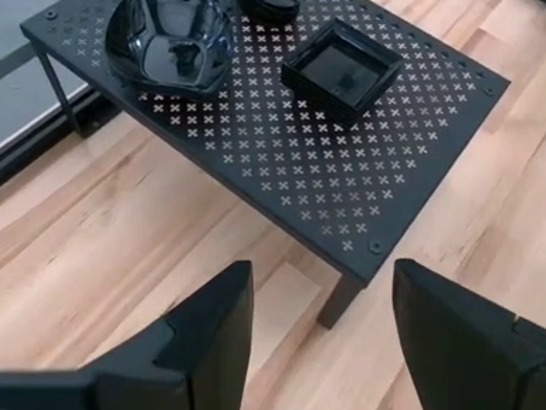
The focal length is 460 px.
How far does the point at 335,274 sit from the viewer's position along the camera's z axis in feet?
1.366

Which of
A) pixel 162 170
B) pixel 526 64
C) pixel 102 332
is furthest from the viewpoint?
pixel 526 64

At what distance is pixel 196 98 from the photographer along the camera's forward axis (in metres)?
0.296

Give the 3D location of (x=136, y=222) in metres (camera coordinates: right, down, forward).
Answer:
(-0.126, 0.016, 0.427)

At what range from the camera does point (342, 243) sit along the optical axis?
11.13 inches

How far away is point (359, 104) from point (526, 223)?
0.880ft

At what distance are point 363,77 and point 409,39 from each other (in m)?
0.085

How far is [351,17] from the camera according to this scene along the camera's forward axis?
1.251 ft

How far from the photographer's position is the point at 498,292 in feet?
1.375

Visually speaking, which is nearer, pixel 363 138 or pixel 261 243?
pixel 363 138

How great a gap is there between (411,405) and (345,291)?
0.136 m

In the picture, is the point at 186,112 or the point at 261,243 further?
the point at 261,243

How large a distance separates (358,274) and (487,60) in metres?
0.425

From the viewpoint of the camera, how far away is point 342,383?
0.372 metres

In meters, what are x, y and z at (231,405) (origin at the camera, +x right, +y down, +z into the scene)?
(-0.007, 0.036, 0.083)

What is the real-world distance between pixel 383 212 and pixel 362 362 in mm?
153

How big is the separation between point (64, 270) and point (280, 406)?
21.6 centimetres

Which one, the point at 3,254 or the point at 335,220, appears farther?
the point at 3,254

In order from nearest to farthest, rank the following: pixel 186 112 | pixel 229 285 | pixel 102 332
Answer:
pixel 229 285 < pixel 186 112 < pixel 102 332

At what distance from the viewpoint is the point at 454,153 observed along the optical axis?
322 millimetres

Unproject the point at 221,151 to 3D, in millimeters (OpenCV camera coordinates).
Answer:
(-34, -36, 309)

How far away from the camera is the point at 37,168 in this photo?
1.466 feet

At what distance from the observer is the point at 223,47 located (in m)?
0.312
